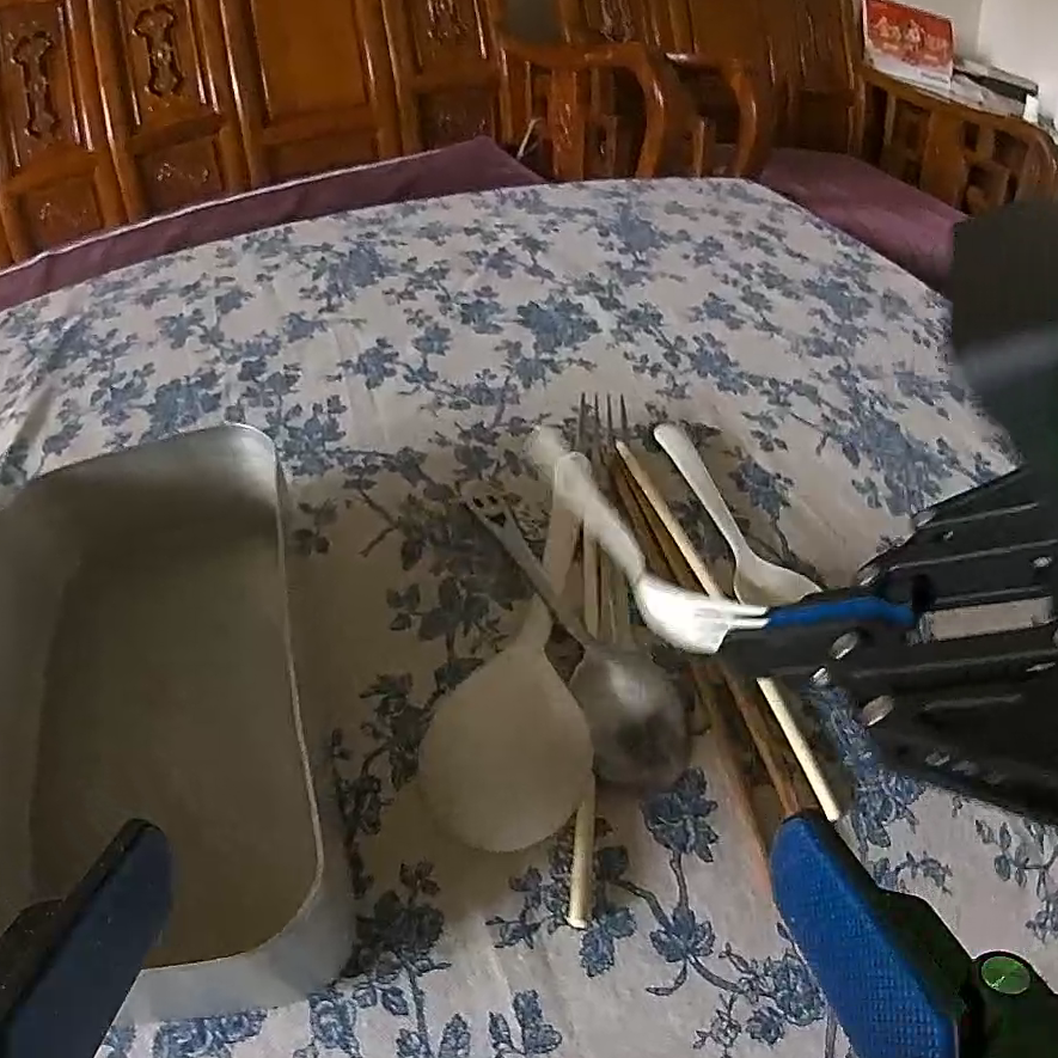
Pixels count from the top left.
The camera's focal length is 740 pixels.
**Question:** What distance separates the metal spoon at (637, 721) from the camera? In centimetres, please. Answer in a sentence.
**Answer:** Relative to the camera, the metal spoon at (637, 721) sits at a depth of 24.6 cm.

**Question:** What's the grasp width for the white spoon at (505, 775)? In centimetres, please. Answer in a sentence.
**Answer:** A grasp on the white spoon at (505, 775) requires a jaw opening of about 5.9 cm.

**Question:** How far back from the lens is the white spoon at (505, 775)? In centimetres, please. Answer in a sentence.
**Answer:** Seen from the camera, the white spoon at (505, 775) lies at a depth of 22.4 cm.

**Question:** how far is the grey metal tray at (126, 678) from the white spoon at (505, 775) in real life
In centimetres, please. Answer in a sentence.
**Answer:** From the white spoon at (505, 775) to the grey metal tray at (126, 678) it is 15.4 cm.

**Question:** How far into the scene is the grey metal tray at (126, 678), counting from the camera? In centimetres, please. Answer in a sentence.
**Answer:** The grey metal tray at (126, 678) sits 26.6 cm from the camera.

